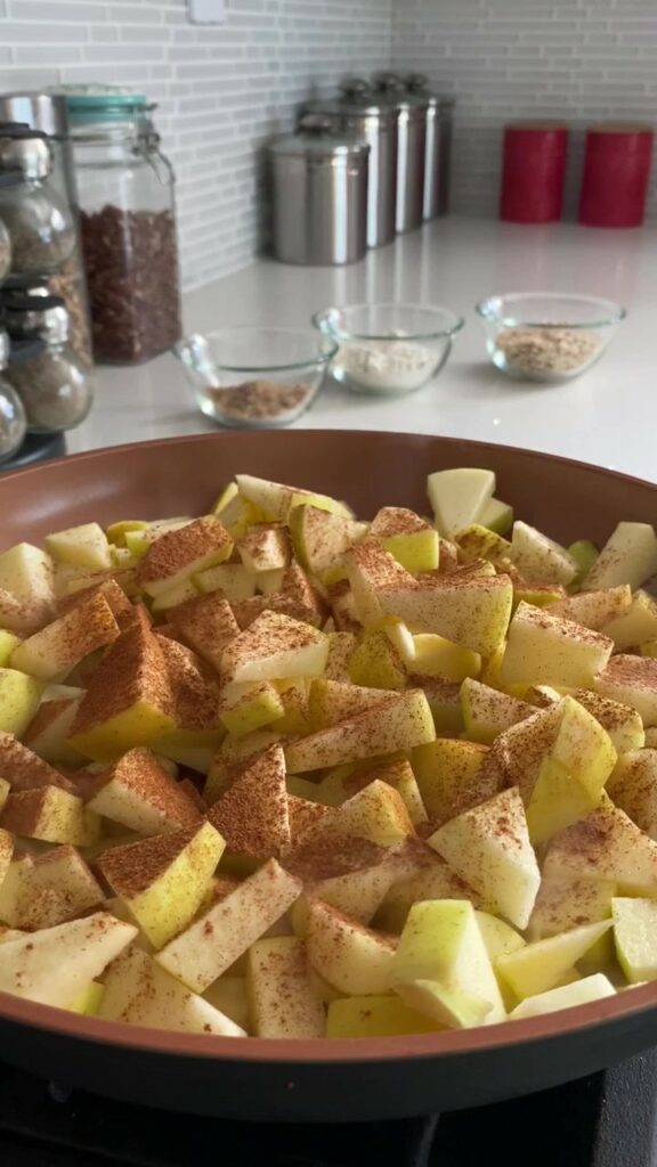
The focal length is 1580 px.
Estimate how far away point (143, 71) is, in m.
1.175
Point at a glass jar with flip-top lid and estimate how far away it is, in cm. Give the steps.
Location: (127, 225)
Endpoints: (107, 87), (140, 361)
Size in the image = sqrt((140 - 107)^2 + (361 - 87)^2) = 276 px
Physical size: about 18.8 cm
Depth = focal length * physical size / size in the image = 1580 * 18.8 / 276 = 107.6 cm
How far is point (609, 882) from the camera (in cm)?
62.3
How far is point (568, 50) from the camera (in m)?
1.701
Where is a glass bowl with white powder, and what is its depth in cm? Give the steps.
Location: (388, 344)
Endpoints: (324, 335), (452, 342)
Size in the image = sqrt((452 - 324)^2 + (342 - 335)^2) = 128 px
Physical size: about 8.5 cm
Depth = focal length * physical size / size in the image = 1580 * 8.5 / 128 = 104.9 cm
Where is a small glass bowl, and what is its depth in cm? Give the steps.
Location: (254, 374)
Endpoints: (187, 376), (326, 369)
Size in the image = sqrt((326 - 187)^2 + (376 - 369)^2) = 139 px
Physical size: about 8.8 cm
Depth = focal length * physical size / size in the image = 1580 * 8.8 / 139 = 100.0 cm
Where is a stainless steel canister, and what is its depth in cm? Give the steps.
Location: (380, 154)
Endpoints: (359, 79), (389, 242)
Size in the image = sqrt((389 - 359)^2 + (242 - 79)^2) = 166 px
Physical size: about 15.8 cm
Depth = focal length * physical size / size in the image = 1580 * 15.8 / 166 = 150.4 cm
